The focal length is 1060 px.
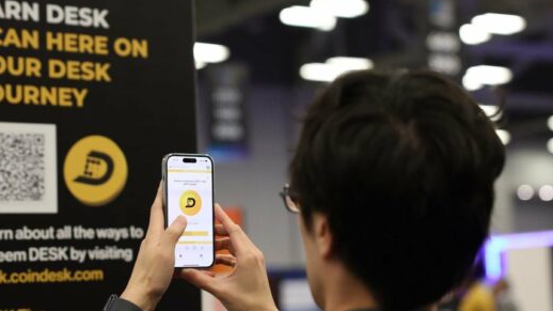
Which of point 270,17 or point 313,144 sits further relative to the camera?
point 270,17

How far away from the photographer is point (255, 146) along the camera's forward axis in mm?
19107

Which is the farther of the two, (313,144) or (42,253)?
(42,253)

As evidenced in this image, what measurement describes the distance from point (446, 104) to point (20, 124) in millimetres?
1379

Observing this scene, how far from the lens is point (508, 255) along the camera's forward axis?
11.9 metres

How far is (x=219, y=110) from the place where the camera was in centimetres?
1426

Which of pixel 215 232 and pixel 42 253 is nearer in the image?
pixel 215 232

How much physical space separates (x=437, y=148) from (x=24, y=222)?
4.52 feet

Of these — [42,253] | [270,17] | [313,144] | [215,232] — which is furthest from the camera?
[270,17]

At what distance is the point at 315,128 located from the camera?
127 centimetres

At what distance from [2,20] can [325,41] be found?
48.9ft

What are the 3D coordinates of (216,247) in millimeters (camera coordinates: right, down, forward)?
(-110, 168, 1945)

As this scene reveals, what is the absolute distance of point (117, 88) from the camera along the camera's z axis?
99.3 inches

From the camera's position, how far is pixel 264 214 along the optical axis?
62.2 feet

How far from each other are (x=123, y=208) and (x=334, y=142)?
52.8 inches

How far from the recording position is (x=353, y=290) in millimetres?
1263

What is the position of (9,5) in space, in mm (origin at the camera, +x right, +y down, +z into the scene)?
(-609, -340, 2407)

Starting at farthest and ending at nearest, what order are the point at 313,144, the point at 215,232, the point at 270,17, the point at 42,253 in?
the point at 270,17 > the point at 42,253 > the point at 215,232 > the point at 313,144

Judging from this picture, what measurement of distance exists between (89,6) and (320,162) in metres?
1.42

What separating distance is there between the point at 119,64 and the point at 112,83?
0.05 m

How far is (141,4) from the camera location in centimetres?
259

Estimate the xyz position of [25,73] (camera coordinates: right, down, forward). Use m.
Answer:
(-0.57, -0.19, 2.41)

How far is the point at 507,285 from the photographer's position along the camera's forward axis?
399 inches
